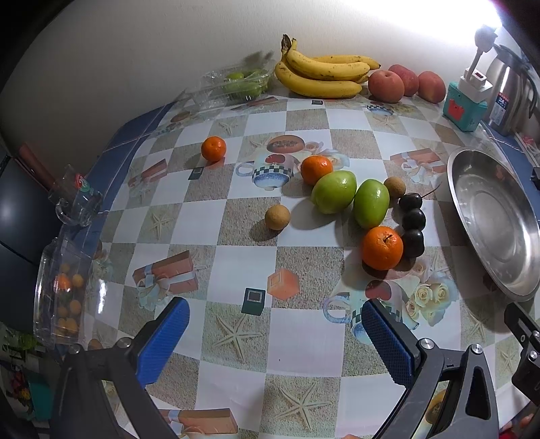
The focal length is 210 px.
Which has fewer pixel columns between it and the image's left edge: the small round brown fruit seen at [278, 215] or the orange seen at [383, 244]?
the small round brown fruit

If the wrist rolled 180 degrees so the camera is upside down, would the orange seen at [383, 244] show up to the right or left of the small round brown fruit seen at [278, 215]?
left

